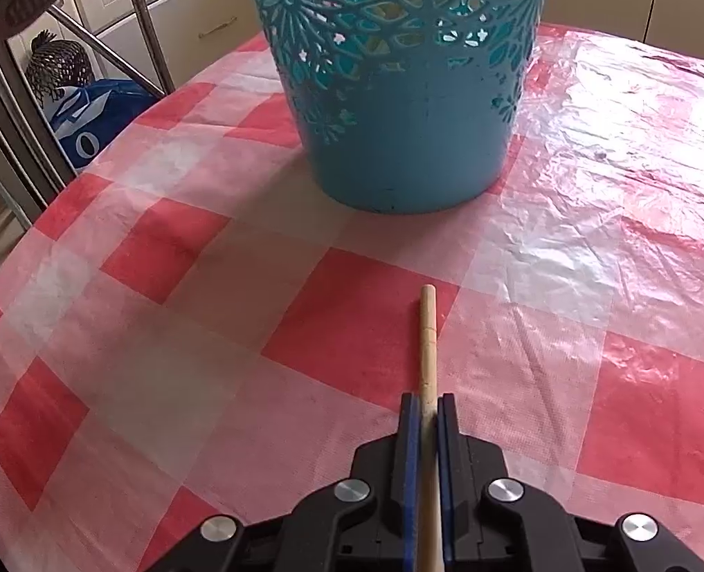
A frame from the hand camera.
- Can you tell me whether the surface at (529,333) or the surface at (482,215) is closer to the camera?
- the surface at (529,333)
- I'd like the distance from the camera to the surface at (644,153).
- 0.187 m
- Say how far the surface at (118,144) is from the surface at (644,153).
- 0.351 m
- So is the surface at (118,144) further from the camera than 0.51 m, would you say?
- no
